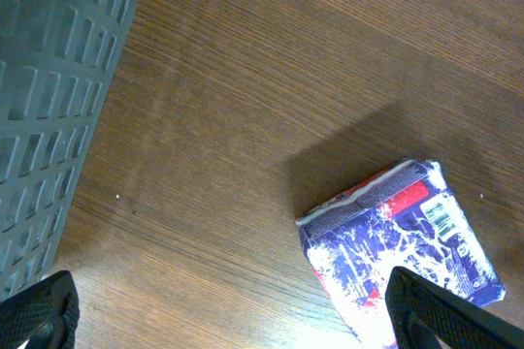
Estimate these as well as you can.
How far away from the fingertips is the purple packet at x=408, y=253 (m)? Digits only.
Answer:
0.174
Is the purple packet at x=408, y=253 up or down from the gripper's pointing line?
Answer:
down
